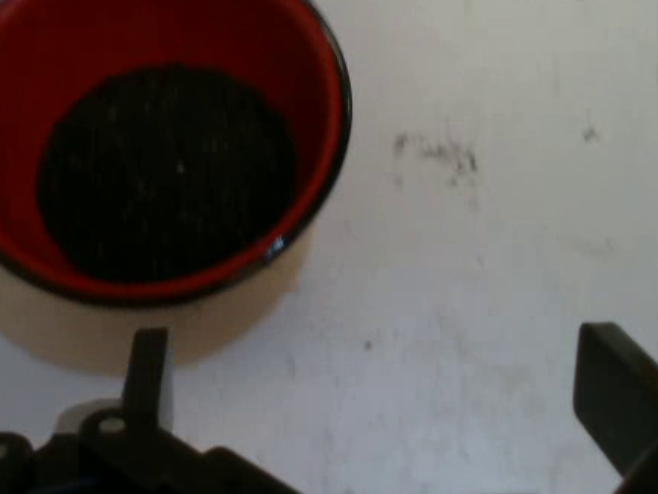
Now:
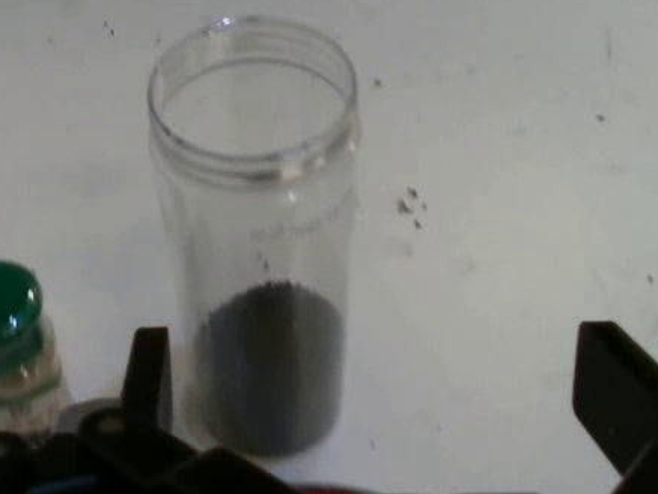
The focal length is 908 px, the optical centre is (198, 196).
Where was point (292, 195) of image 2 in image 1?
out of view
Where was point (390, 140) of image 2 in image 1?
out of view
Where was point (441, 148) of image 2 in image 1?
out of view
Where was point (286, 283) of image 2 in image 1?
out of view
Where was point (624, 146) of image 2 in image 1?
out of view
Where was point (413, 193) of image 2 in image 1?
out of view
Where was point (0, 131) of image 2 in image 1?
out of view
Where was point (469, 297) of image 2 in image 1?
out of view
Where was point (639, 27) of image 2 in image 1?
out of view
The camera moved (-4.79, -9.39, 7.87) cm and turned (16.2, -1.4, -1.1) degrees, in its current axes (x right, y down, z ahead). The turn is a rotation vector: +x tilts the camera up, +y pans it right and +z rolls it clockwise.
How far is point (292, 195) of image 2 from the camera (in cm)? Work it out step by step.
Match in image 1: out of view, so can't triangulate
Depth by eye ~ 25.9 cm
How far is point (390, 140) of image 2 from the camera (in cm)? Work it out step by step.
Match in image 1: out of view, so can't triangulate
Depth by eye ~ 49.7 cm
